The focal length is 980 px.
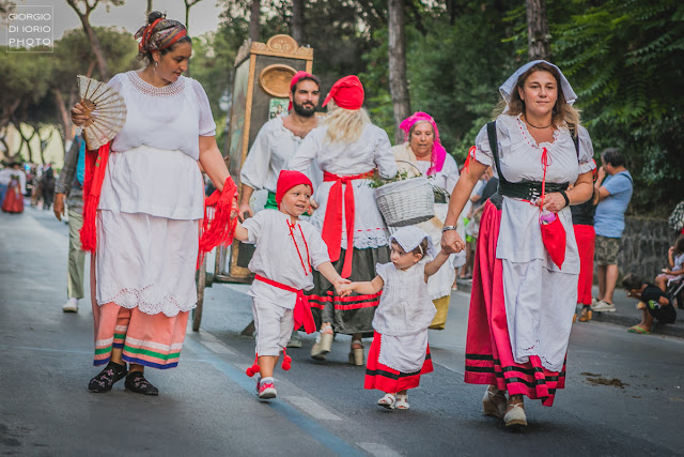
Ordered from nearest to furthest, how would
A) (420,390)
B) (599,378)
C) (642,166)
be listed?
(420,390) < (599,378) < (642,166)

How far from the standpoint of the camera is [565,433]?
5.59 meters

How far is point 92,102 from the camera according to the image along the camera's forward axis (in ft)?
18.4

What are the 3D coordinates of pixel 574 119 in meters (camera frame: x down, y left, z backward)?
(-0.66, -1.41, -5.92)

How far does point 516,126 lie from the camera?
19.1 feet

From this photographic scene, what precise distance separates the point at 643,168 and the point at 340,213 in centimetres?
1128

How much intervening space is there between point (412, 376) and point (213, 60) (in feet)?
153

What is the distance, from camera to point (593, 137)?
1831 cm

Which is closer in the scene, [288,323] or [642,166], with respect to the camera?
[288,323]

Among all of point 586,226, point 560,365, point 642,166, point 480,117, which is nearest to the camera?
point 560,365

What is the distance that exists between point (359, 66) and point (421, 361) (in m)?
32.5

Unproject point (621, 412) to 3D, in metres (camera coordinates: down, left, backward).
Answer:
(1.22, -1.86, -6.48)

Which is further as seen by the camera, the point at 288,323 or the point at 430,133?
the point at 430,133

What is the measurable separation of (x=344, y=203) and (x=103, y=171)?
2.58 m

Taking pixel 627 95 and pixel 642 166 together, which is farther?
pixel 642 166

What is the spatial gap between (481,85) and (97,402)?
64.6 ft

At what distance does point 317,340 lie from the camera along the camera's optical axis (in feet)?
26.0

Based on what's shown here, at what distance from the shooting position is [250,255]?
9438 millimetres

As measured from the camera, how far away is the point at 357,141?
312 inches

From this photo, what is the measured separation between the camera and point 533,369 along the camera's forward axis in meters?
5.55

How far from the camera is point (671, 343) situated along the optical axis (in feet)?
35.9

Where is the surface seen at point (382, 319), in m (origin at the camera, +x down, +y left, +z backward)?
(0.57, -0.25, -6.10)

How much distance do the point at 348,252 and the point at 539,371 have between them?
2.75m
